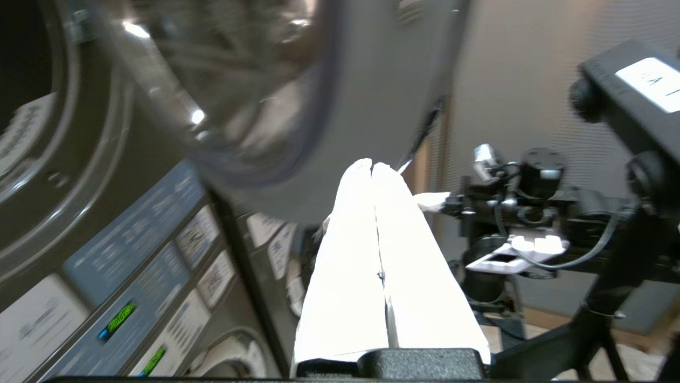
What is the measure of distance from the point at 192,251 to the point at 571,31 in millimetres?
1097

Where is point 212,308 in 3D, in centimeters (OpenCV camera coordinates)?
(-29.0, 26.7, 78.9)

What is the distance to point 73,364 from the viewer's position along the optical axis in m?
0.480

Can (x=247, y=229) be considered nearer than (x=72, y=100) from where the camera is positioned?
No

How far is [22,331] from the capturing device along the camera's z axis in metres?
0.423

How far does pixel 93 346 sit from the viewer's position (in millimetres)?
509

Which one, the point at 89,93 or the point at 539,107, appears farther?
the point at 539,107

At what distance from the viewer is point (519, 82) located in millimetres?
1048

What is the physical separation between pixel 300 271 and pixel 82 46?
860mm

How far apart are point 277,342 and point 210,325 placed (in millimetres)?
403

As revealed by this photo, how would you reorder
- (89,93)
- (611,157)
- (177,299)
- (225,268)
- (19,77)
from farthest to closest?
(611,157), (225,268), (177,299), (89,93), (19,77)

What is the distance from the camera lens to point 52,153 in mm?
480

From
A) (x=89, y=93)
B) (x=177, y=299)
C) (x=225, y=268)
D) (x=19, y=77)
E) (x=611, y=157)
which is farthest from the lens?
(x=611, y=157)

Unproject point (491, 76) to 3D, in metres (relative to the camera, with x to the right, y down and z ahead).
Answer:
(0.456, -0.345, 1.063)

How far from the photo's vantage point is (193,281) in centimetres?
71.9

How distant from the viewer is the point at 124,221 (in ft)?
1.825

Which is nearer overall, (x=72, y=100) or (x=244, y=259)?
(x=72, y=100)

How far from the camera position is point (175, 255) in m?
0.668

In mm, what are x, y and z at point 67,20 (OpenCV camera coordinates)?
(-364, -228, 467)

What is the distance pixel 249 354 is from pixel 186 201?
0.505 m

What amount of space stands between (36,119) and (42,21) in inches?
5.05

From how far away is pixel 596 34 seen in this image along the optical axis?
0.928 meters

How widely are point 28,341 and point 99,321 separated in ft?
0.303
